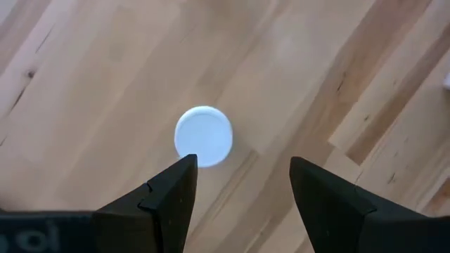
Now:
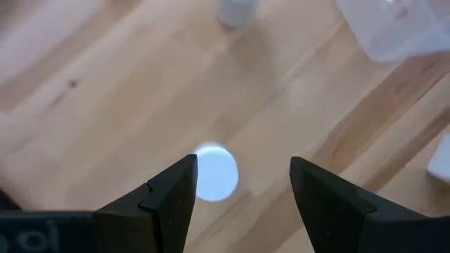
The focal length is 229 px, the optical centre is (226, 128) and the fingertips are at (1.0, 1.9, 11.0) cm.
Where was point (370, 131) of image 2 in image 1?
[374, 57]
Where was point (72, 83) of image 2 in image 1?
[29, 73]
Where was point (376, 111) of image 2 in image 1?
[377, 33]
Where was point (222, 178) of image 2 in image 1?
[214, 142]
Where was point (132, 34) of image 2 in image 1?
[79, 2]
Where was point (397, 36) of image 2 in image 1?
out of view
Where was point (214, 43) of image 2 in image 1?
out of view
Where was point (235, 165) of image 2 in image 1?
[229, 125]
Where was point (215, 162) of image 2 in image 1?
[206, 126]
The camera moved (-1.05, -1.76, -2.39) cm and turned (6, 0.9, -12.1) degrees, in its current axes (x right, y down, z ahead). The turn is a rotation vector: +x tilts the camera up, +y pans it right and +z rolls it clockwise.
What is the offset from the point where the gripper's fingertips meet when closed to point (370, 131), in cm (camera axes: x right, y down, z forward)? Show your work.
In image 1: (374, 57)
Lens distortion: small
Corrected for the turn = (374, 57) rotated by (-6, -0.9, 12.1) degrees = (375, 114)
Shift in y = 114 - 131 = -17 px
Pixels from centre = 114 - 128 = -14 px
Depth = (focal length × move down - pixels from centre × move ahead) / shift = (229 × (-1.76) - (-14) × (-2.39)) / (-17) = (-403.04 - 33.46) / (-17) = -436.5 / (-17) = 25.7 cm
Right of the camera ≈ 16.4 cm
Down from the camera ≈ 0.3 cm
Offset = (right, down, depth) - fingertips = (16.4, 0.3, 25.7) - (1.0, 1.9, 11.0) = (15.4, -1.6, 14.7) cm
Between the fingers? no
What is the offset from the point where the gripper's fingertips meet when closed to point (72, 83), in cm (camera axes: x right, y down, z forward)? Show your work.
In image 1: (29, 73)
Lens distortion: small
Corrected for the turn = (29, 73) rotated by (-6, -0.9, 12.1) degrees = (42, 58)
Shift in x = 42 - 72 = -30 px
Pixels from centre = 42 - 226 = -184 px
Depth = (focal length × move right - pixels from centre × move ahead) / shift = (229 × (-1.05) - (-184) × (-2.39)) / (-30) = (-240.45 - 439.76) / (-30) = -680.21 / (-30) = 22.7 cm
Right of the camera ≈ -15.5 cm
Down from the camera ≈ -4.6 cm
Offset = (right, down, depth) - fingertips = (-15.5, -4.6, 22.7) - (1.0, 1.9, 11.0) = (-16.5, -6.5, 11.7) cm
Between the fingers? no
